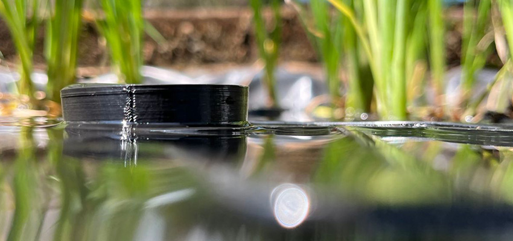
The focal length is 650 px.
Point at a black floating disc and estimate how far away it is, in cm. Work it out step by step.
Pixel: (157, 103)
Opposite edges: (63, 102), (245, 105)
Size in pixels = √((245 − 63)² + (105 − 102)²) = 182 px
True size ≈ 5.8 cm
Distance from the camera = focal length × true size ÷ size in pixels = 650 × 5.8 ÷ 182 = 20.7 cm
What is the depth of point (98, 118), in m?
0.213
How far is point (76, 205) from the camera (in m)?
0.128
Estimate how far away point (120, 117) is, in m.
0.209
